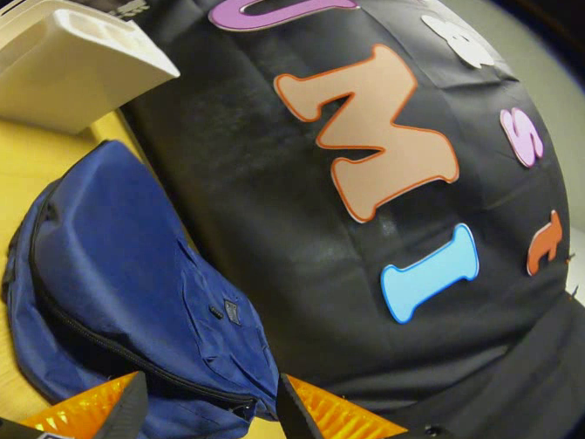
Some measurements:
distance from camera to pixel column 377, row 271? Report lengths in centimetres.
55.1 cm
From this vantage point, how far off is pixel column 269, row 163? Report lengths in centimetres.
49.8 cm
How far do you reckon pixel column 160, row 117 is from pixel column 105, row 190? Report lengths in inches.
14.8 in
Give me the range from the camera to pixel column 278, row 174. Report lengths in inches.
19.7 in
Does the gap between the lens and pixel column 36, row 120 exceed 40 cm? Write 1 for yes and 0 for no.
0
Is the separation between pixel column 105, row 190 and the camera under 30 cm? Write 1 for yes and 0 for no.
1
